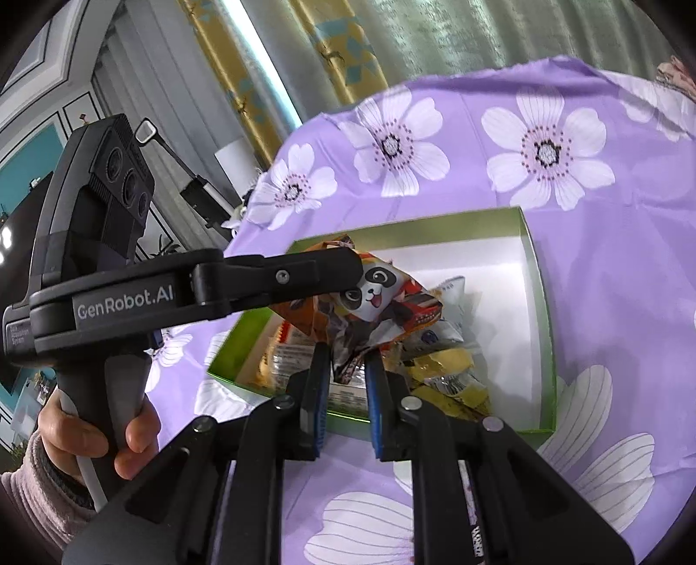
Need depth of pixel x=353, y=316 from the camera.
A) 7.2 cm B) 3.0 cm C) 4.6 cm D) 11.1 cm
D) 11.1 cm

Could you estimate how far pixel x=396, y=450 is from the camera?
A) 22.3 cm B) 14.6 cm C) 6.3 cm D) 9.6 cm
C) 6.3 cm

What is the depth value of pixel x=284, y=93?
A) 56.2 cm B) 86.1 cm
B) 86.1 cm

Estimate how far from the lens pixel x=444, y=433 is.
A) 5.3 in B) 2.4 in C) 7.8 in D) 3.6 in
B) 2.4 in

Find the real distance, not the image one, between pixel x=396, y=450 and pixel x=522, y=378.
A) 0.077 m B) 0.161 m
B) 0.161 m

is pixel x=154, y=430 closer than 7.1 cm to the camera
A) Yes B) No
B) No

